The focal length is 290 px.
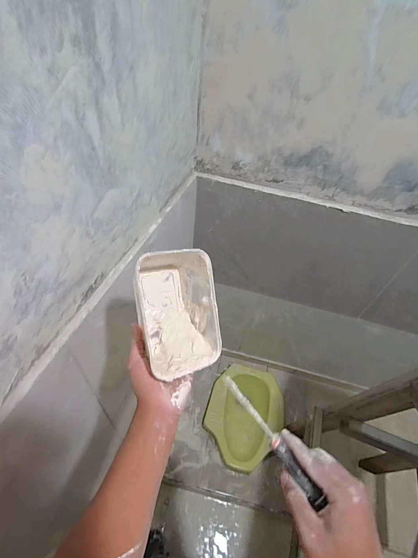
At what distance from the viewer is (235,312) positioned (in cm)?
130.7

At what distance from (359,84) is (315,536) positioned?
0.79 m

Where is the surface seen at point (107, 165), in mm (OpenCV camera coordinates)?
(-160, -179, 454)

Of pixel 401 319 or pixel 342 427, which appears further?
pixel 401 319

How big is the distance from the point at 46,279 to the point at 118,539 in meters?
0.33

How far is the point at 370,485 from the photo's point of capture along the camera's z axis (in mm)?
1255

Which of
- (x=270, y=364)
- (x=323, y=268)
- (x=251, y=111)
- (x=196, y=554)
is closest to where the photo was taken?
(x=251, y=111)

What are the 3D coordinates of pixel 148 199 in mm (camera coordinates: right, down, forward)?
(-131, -172, 624)

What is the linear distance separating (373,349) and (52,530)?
4.101ft

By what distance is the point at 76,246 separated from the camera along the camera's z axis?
44.3 cm

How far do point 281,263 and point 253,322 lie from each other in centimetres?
38.7

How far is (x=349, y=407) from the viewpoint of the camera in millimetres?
833

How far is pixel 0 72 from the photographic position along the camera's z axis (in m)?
0.27

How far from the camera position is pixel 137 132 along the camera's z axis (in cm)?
50.6

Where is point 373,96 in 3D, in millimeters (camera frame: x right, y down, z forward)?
(368, -405, 635)

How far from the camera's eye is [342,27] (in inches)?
22.40

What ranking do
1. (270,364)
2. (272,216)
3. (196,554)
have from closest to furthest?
(272,216), (196,554), (270,364)

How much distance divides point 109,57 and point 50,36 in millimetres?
106

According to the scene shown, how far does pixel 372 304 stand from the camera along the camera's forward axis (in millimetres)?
1067

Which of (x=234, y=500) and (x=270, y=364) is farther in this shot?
(x=270, y=364)

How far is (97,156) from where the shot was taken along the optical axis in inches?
16.77

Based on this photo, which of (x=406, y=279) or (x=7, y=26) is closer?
(x=7, y=26)

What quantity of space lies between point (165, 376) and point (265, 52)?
698 mm
